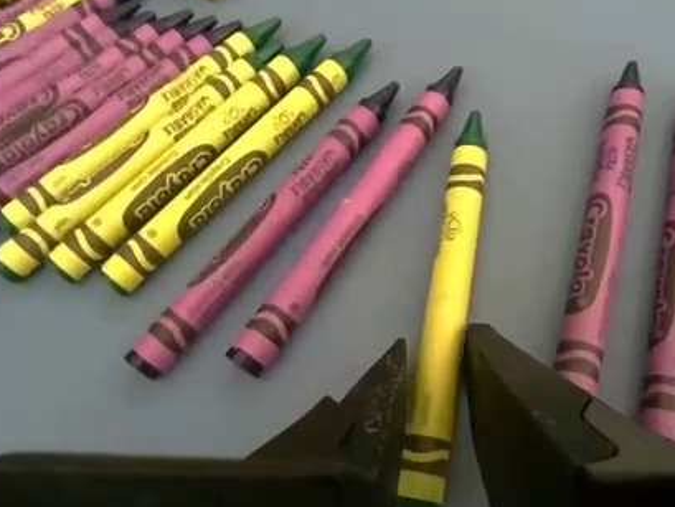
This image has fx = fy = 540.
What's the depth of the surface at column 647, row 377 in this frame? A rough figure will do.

The depth is 4 inches.

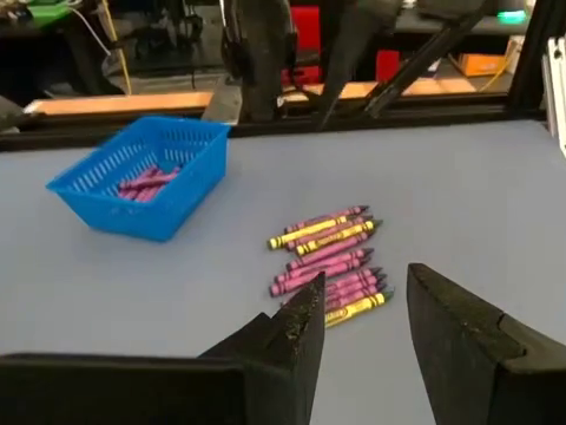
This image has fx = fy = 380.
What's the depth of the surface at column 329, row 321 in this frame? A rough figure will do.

The depth is 11 inches.

